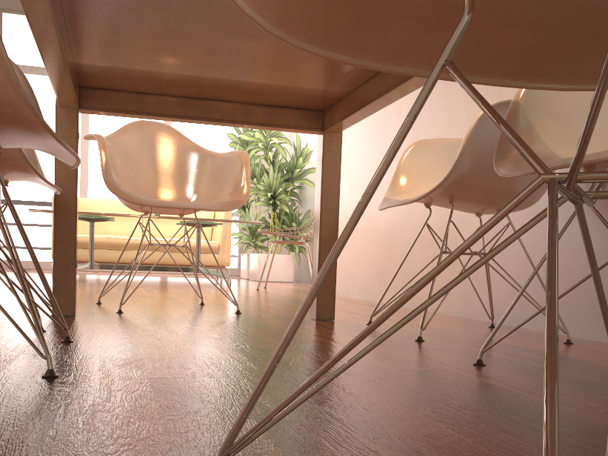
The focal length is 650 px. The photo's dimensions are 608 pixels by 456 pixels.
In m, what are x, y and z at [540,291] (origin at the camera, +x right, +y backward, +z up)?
(0.87, -2.42, -0.23)

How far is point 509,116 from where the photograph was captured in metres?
1.57

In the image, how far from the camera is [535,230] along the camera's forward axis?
8.16 feet

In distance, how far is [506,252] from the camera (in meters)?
2.66

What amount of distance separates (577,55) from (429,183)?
1.77 meters

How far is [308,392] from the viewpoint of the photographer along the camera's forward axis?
0.57m

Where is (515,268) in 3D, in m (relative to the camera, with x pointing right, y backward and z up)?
(0.83, -2.59, -0.16)

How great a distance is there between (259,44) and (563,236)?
49.8 inches

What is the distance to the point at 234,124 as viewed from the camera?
2.42 meters

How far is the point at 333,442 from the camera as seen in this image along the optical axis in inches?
30.0

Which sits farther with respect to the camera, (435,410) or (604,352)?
(604,352)

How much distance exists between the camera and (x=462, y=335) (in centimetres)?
212

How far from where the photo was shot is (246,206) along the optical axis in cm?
814

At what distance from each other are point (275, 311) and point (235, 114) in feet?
2.98

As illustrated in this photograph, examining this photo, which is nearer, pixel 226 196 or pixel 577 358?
pixel 577 358

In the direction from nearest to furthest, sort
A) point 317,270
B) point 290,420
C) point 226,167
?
point 290,420, point 317,270, point 226,167

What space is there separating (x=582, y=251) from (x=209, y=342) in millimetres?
1325

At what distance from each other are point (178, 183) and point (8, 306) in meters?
0.94

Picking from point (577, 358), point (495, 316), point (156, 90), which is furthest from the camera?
point (495, 316)

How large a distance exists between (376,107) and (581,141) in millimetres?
1752

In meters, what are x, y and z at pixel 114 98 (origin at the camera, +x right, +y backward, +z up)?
(-0.65, -2.30, 0.44)

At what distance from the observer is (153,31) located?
1713 millimetres

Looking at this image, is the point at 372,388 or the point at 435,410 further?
the point at 372,388
